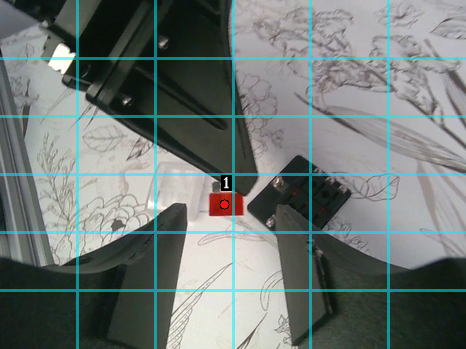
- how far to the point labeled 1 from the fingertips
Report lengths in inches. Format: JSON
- {"answer_in": 0.2}
